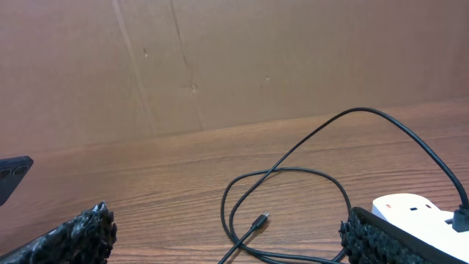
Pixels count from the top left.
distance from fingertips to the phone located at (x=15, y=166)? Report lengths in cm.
27.6

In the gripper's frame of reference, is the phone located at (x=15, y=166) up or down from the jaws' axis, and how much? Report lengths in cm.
6.6 down

